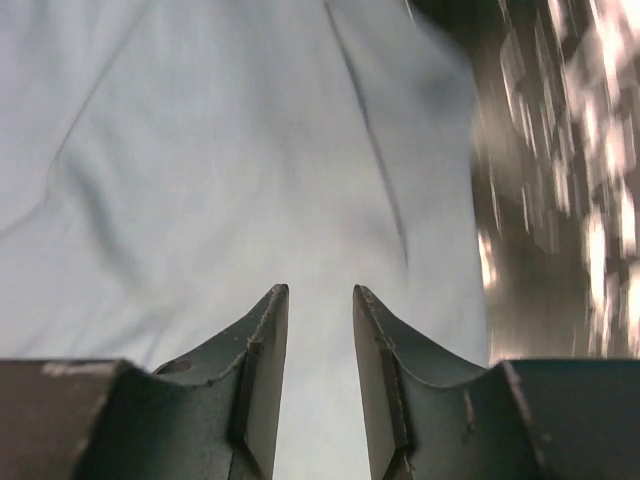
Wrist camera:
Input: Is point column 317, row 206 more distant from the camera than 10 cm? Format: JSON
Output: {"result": true}
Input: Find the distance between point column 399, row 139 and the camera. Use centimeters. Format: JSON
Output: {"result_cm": 19.9}
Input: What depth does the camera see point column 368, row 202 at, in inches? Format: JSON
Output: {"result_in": 8.5}
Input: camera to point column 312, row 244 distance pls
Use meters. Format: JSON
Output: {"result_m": 0.235}
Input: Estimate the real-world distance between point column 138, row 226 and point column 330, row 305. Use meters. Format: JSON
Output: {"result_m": 0.136}
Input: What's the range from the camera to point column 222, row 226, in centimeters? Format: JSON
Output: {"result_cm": 24.3}
